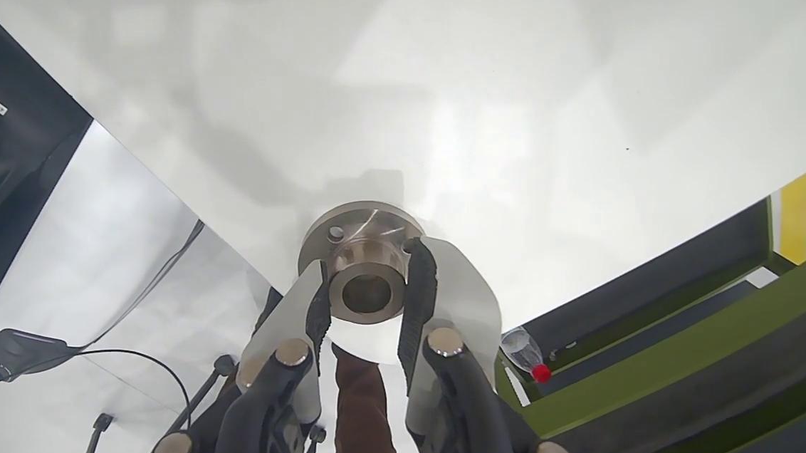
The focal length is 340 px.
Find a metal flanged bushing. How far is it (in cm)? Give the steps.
Position in the image: (360, 238)
Endpoints: (341, 318), (372, 202)
Span in pixels = √((372 - 341)² + (318 - 202)²) = 120 px
True span ≈ 4.4 cm
Depth = focal length · true span / span in pixels = 340 · 4.4 / 120 = 12.5 cm
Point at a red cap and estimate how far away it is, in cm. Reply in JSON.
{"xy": [541, 371], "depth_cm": 64.6}
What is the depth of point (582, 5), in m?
0.096
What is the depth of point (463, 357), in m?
0.081
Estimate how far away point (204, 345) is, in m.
0.973
